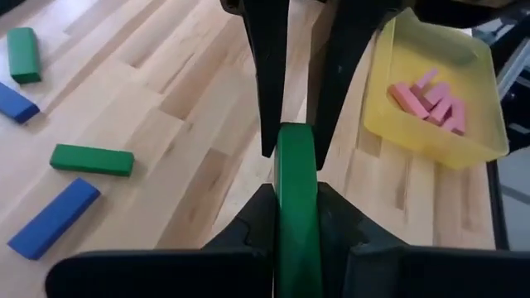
width of the blue block seen at 46,227 in scene: 2.8 cm.
direct distance the green block seen at 79,158–the blue block seen at 46,227: 7.1 cm.
the green block seen at 79,158 width estimate: 2.6 cm.
less depth (the green block seen at 79,158 vs the pink block seen at 400,92): The green block.
the blue block seen at 46,227 camera depth: 24.0 cm.
